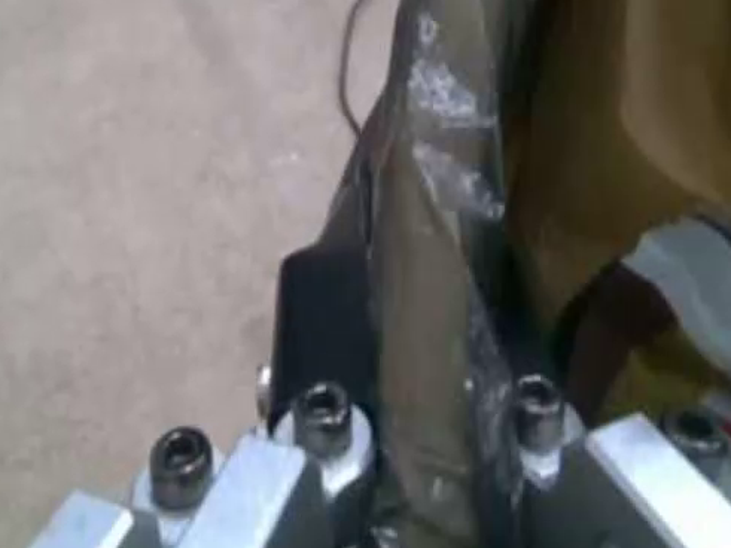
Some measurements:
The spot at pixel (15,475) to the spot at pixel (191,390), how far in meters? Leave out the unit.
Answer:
0.160
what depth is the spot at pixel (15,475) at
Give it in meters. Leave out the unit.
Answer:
0.628
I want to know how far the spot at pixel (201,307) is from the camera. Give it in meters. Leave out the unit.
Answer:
0.755
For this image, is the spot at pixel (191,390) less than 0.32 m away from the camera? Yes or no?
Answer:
no
